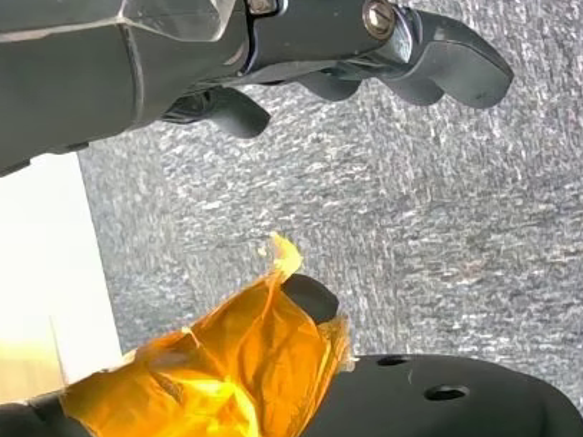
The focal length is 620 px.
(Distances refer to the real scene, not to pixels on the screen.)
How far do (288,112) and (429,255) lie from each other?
1.031ft

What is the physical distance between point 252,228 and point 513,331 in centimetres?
46.7

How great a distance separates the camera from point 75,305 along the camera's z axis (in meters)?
1.334

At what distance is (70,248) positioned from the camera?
4.366 feet

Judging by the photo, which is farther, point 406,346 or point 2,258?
point 2,258

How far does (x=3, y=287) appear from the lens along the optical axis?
124.3 centimetres

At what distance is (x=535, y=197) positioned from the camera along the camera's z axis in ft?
2.223

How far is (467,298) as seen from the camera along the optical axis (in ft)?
2.491

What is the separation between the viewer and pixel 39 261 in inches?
50.69

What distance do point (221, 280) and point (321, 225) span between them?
0.271m

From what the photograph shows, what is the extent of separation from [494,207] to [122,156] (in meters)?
0.825

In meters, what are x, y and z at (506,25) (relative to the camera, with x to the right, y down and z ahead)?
(0.235, -0.211, 0.665)

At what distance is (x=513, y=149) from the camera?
2.257 feet

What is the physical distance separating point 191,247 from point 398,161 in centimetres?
49.6

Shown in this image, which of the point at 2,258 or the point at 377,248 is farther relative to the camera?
the point at 2,258

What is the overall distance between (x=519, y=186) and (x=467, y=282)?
14.0cm

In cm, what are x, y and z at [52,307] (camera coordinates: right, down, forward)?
(-49.2, 18.5, 130.5)

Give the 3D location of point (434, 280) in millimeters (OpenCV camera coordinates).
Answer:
(187, 80, 790)

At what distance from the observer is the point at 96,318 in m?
1.365

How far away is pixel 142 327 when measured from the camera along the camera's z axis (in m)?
1.340
